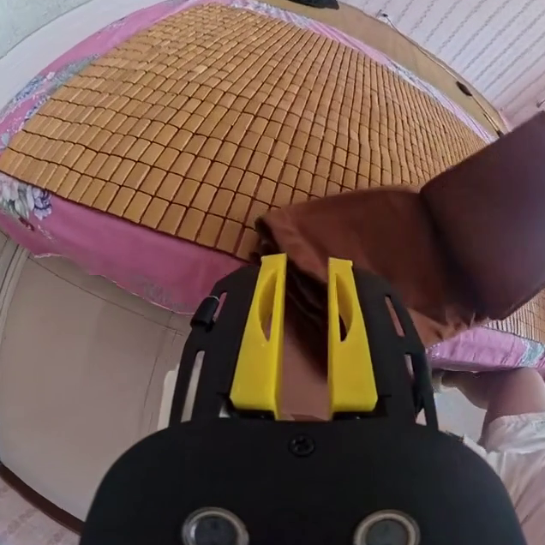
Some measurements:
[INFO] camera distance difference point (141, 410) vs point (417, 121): 107 mm
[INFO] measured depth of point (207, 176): 288 mm
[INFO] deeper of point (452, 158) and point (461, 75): point (461, 75)
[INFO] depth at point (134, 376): 626 mm
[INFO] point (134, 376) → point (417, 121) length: 1086 mm
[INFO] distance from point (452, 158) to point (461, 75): 1582 mm
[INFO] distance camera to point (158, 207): 261 mm
